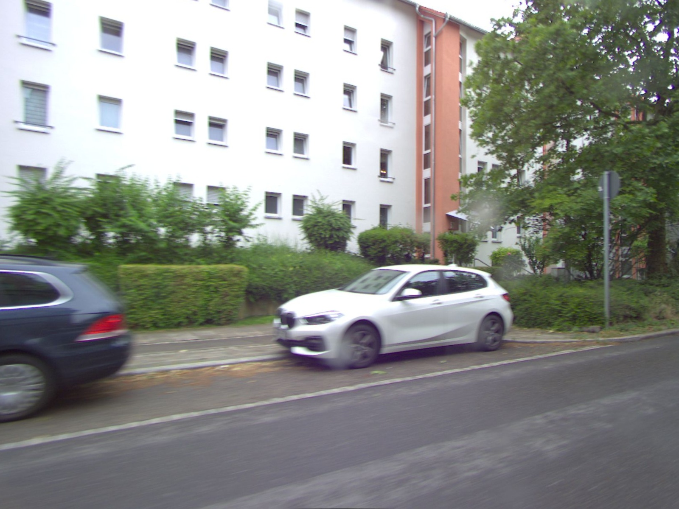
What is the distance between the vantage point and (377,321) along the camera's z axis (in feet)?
19.8

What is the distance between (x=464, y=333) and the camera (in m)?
6.96

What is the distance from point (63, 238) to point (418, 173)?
52.4 ft

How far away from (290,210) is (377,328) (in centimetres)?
1284

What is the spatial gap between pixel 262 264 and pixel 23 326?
9104 mm

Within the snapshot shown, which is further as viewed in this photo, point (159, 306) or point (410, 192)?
point (410, 192)

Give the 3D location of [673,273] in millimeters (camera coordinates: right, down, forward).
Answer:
(10044, 551, 12441)

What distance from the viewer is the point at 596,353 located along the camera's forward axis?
657 cm

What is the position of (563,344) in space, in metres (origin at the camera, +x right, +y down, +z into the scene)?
(3.86, 1.49, 7.13)

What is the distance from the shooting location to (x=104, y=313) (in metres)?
4.39

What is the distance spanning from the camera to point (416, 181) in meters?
21.6

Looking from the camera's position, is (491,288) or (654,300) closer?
(491,288)

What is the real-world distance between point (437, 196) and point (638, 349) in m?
13.9

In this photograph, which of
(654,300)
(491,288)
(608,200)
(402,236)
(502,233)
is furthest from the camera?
(502,233)

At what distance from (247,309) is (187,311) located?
2.16 metres

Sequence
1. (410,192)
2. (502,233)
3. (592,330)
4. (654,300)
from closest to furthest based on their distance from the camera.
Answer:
(592,330), (654,300), (410,192), (502,233)

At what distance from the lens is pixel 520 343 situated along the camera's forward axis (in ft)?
24.4

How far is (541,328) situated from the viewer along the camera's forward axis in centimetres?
871

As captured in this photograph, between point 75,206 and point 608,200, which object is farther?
point 75,206

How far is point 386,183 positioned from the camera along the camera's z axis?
20848 mm

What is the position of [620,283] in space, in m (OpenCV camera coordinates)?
(6.83, 0.68, 10.07)

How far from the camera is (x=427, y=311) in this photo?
649 centimetres

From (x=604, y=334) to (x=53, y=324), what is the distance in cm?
853
